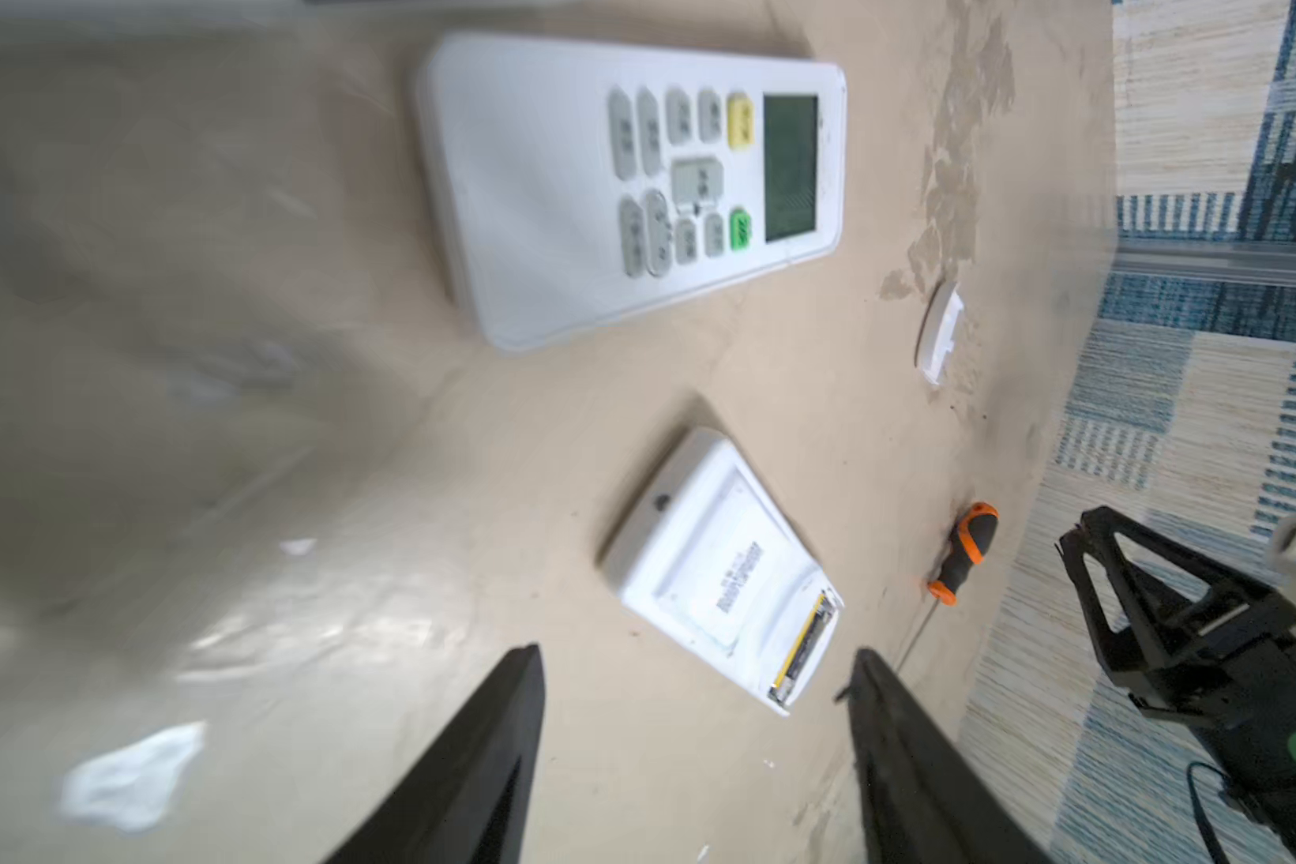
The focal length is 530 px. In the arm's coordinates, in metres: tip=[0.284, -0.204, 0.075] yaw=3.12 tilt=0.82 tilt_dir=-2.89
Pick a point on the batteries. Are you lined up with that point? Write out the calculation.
Batteries: pixel (802, 637)
Where the gripper would land if it went straight down: (507, 538)
Error right in the image ~ 0.118 m
Error up in the image ~ -0.088 m
Image right, in the arm's axes = (cos(yaw), sin(yaw)) = (cos(3.12), sin(3.12)) = (-1.000, 0.022)
Image up, in the arm's axes = (-sin(yaw), cos(yaw)) = (-0.022, -1.000)
Move = error right * image right + error up * image up = 0.118 * (-1.000, 0.022) + (-0.088) * (-0.022, -1.000) = (-0.116, 0.091) m
New position = tip + move = (0.284, -0.204) + (-0.116, 0.091) = (0.168, -0.113) m
Distance to move = sqrt((-0.116)**2 + 0.091**2) = 0.147 m
Lined up (within 0.02 m)? 0.147 >= 0.02, so no
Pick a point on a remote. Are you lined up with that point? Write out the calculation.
Remote: pixel (711, 565)
Where the gripper would land if it went straight down: (507, 538)
Error right in the image ~ 0.059 m
Error up in the image ~ -0.027 m
Image right, in the arm's axes = (cos(yaw), sin(yaw)) = (cos(3.12), sin(3.12)) = (-1.000, 0.022)
Image up, in the arm's axes = (-sin(yaw), cos(yaw)) = (-0.022, -1.000)
Move = error right * image right + error up * image up = 0.059 * (-1.000, 0.022) + (-0.027) * (-0.022, -1.000) = (-0.058, 0.028) m
New position = tip + move = (0.284, -0.204) + (-0.058, 0.028) = (0.226, -0.176) m
Distance to move = sqrt((-0.058)**2 + 0.028**2) = 0.064 m
Lined up (within 0.02 m)? 0.064 >= 0.02, so no
